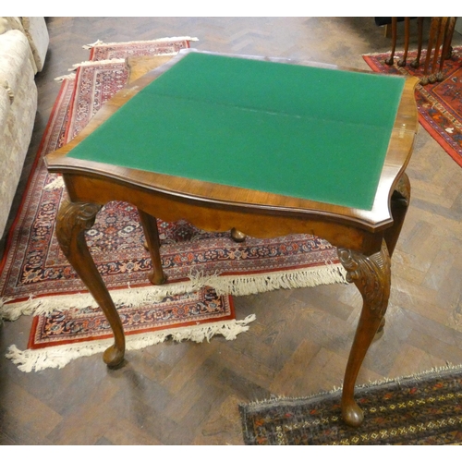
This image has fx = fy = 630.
Where along the depth axis is the walnut card table @ x=251, y=169, counting from the camera?
A. 1.59 m
B. 0.88 m
A
Where along the depth axis is the cabriole leg @ x=370, y=318, counting from the camera?
A. 0.81 m
B. 1.15 m
C. 1.65 m
C
Where along the depth axis is the spot at x=368, y=261, counting from the camera?
A. 1.55 m
B. 3.08 m
A
